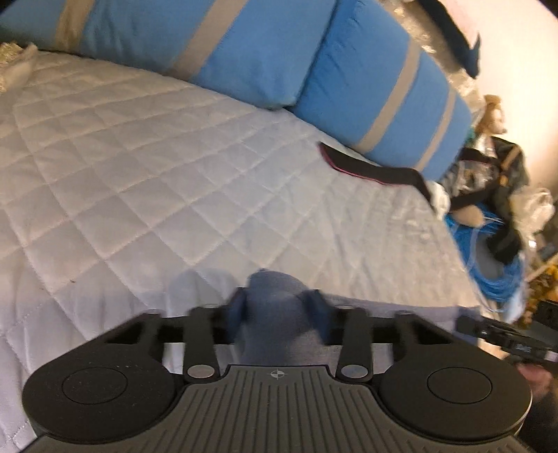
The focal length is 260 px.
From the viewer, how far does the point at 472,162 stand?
26.13 inches

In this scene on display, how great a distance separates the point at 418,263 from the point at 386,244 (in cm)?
9.6

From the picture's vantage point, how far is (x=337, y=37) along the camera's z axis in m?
0.38

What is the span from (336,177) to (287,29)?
0.900 feet

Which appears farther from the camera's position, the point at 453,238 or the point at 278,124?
the point at 453,238

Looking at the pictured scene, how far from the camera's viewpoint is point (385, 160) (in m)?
0.58

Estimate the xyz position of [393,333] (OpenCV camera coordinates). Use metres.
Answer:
(0.044, 0.037, 0.087)

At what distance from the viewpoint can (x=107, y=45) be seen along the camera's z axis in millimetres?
236

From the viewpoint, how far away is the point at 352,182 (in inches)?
18.00

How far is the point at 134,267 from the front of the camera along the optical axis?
0.500 ft

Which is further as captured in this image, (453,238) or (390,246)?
(453,238)

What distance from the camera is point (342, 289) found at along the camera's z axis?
255mm

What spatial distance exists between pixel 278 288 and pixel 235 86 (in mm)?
359

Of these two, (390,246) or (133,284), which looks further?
(390,246)

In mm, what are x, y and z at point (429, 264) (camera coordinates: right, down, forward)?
(301, 55, 445)

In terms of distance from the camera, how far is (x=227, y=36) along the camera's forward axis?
0.985 ft

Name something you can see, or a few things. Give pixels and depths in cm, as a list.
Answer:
- quilted bedspread (174, 167): 23.1 cm
- blue-grey knit garment (276, 307): 13.9 cm

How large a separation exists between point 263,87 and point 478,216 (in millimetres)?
775
